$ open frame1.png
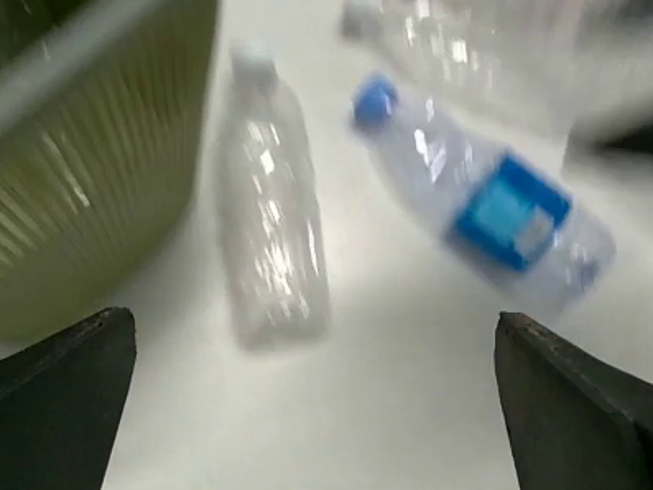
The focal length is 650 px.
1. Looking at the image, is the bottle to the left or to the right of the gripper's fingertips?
right
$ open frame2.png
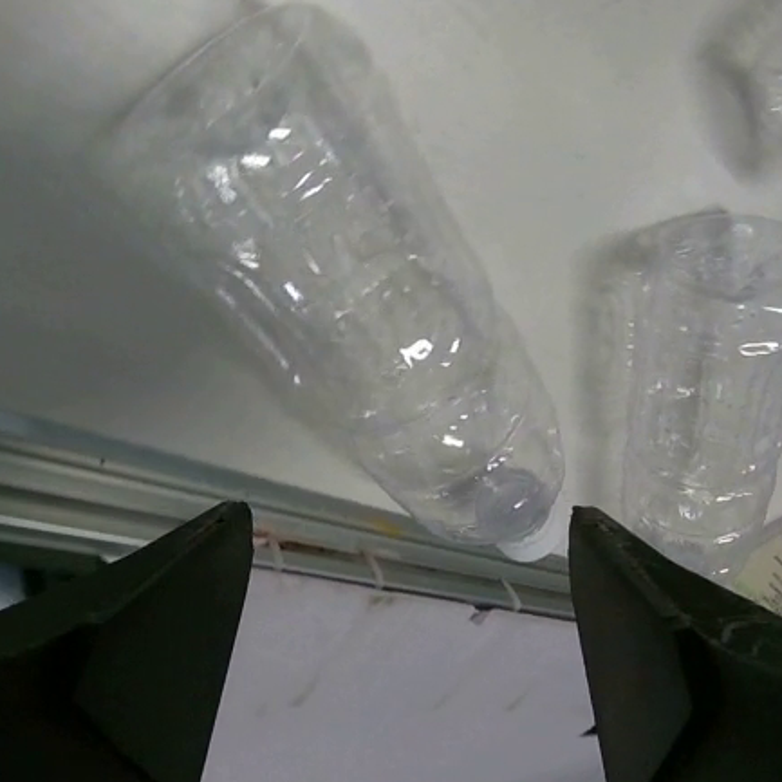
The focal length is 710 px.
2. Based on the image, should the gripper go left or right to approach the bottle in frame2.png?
left
